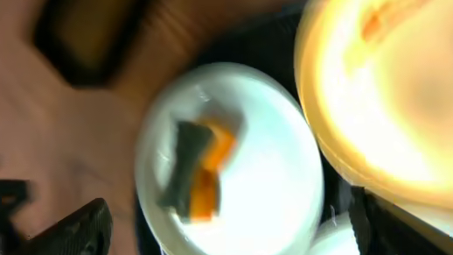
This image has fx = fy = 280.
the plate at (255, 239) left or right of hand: Right
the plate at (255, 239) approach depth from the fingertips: 107 mm
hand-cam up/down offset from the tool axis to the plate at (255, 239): 132 mm down
